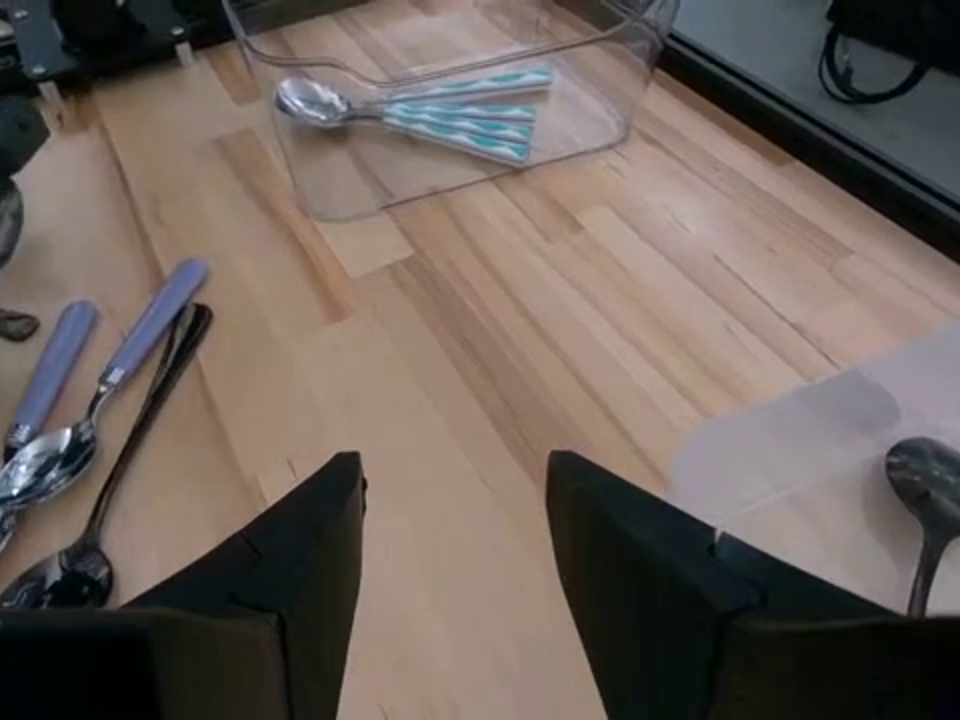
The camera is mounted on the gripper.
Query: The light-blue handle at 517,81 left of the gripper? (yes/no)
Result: No
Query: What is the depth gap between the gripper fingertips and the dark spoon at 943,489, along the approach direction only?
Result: I'd say 5.1 inches.
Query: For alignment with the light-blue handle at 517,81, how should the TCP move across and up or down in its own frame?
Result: To center the light-blue handle at 517,81 on the tool axis, the gripper moves 2.8 inches to the right and 3.3 inches up.
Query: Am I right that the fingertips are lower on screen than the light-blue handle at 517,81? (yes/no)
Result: Yes.
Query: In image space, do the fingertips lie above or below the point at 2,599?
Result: In the image, the fingertips are above the point at 2,599.
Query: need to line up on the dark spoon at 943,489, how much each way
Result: 8.2 inches to the right and 3.3 inches down in the gripper's own frame.
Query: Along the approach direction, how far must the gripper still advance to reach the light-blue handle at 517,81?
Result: 16.3 inches ahead.
